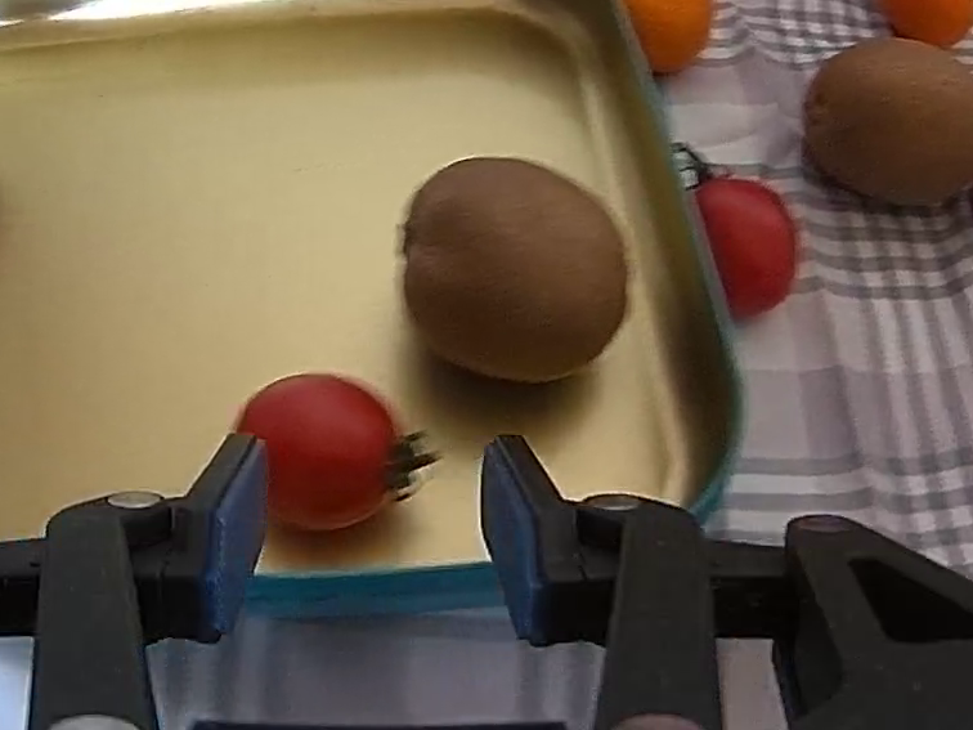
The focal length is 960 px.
Rotating the picture 90 degrees counterclockwise, which would sit farther right, the kiwi or the red tomato @ 323,452? -> the red tomato
If a laser pointer's dot moved from the kiwi to the red tomato @ 323,452 on a screen displaying this picture, would it travel right or left? -> left
To decrease the gap between the kiwi and the red tomato @ 323,452 by moving only the kiwi, do I sweep it right or left in the image? -> left
Which of the kiwi or the red tomato @ 323,452 would a wiper moving upward from the image's bottom border reach sooner? -> the red tomato
